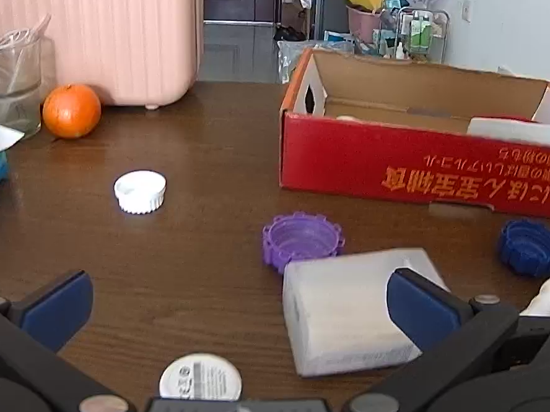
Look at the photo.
Pushing the pink case @ (x=83, y=7) rightward: does that bring it nearer the image centre?

yes

In Hebrew reading order, which of the round white disc or the blue cap @ (x=530, y=245) would be read first?

the blue cap

A hand sweeping in sideways from the right side of the frame would come level with which one first, the purple cap @ (x=301, y=236) or the round white disc?

the purple cap

If the white cap @ (x=140, y=191) started tipping sideways toward the blue cap @ (x=530, y=245), which side of the white cap @ (x=140, y=191), left or right as the camera sees it, would need a brace?

right

If the photo is revealed on screen with an upward wipe, which of the round white disc or the blue cap @ (x=530, y=245) shows up first?

the round white disc

